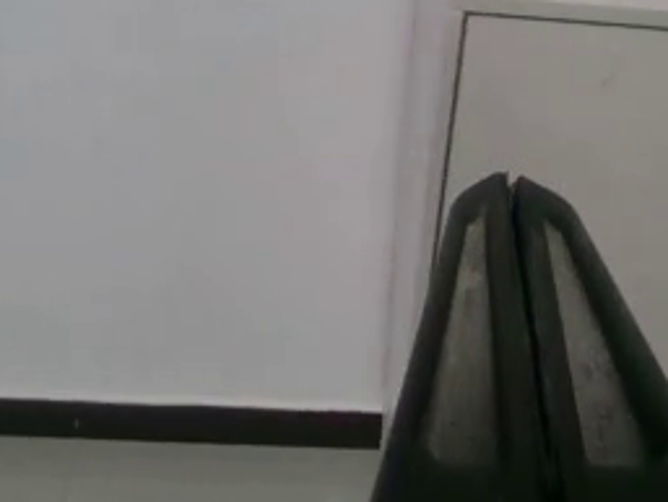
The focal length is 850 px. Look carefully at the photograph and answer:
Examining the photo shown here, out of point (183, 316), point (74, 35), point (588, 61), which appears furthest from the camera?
point (183, 316)

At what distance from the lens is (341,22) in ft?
2.35

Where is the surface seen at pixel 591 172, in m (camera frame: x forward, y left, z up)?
(0.472, -0.147, 0.045)

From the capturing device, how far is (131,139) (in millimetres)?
807

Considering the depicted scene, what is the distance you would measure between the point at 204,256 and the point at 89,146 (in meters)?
0.16

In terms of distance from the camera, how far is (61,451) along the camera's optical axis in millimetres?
1080

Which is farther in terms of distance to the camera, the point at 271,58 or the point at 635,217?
the point at 271,58

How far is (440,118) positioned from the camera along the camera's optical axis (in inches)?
17.68

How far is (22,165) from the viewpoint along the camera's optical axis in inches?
32.76

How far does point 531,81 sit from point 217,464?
2.495 ft

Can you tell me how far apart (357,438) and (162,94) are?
1.654 feet

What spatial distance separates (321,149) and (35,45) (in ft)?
0.84

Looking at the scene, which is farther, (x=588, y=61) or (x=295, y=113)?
(x=295, y=113)

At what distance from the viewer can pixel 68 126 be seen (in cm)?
80.1

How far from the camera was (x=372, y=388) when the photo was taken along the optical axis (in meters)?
1.01

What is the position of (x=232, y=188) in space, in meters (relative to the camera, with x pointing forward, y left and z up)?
(0.835, 0.094, 0.061)

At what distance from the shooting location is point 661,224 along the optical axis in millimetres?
497

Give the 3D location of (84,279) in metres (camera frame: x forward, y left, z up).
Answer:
(0.926, 0.256, -0.029)

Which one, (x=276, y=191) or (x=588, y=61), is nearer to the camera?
(x=588, y=61)

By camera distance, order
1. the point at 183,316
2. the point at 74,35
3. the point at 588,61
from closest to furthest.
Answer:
1. the point at 588,61
2. the point at 74,35
3. the point at 183,316

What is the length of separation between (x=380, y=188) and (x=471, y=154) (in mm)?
363

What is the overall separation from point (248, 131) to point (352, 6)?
0.16 meters

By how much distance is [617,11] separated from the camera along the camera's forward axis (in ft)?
1.34
